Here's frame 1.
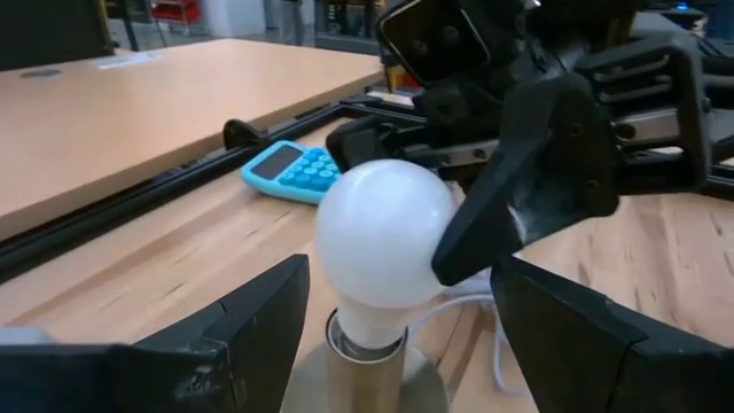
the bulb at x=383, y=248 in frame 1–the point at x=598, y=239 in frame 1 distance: 34.3 centimeters
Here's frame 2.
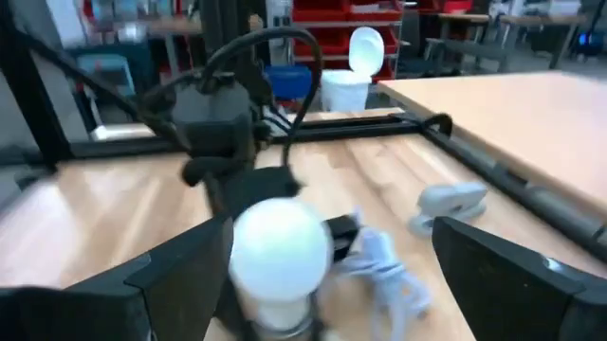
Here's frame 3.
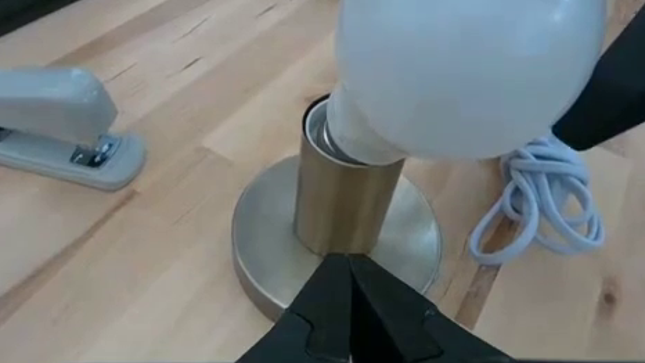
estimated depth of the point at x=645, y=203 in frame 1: 43.6 centimeters
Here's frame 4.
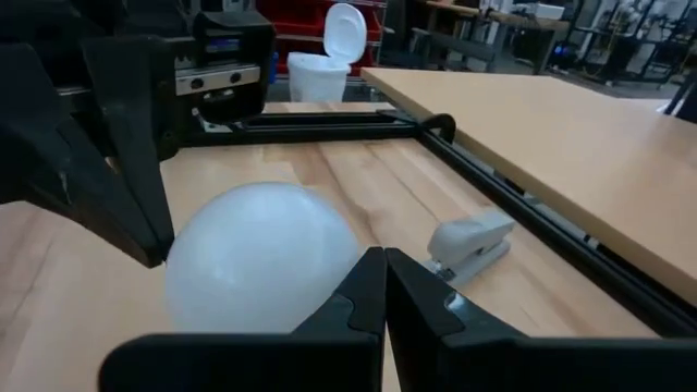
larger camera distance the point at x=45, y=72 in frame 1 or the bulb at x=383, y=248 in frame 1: The point at x=45, y=72 in frame 1
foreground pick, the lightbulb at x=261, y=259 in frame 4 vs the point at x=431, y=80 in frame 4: The lightbulb at x=261, y=259 in frame 4
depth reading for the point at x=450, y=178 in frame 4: 47.3 centimeters
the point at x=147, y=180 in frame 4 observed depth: 12.2 centimeters
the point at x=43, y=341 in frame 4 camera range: 21.6 centimeters
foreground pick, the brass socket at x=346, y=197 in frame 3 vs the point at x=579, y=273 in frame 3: The brass socket at x=346, y=197 in frame 3
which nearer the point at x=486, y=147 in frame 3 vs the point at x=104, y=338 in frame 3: The point at x=486, y=147 in frame 3
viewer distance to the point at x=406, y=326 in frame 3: 6.9 centimeters
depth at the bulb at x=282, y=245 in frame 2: 15.4 centimeters
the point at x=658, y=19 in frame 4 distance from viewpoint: 466.9 centimeters
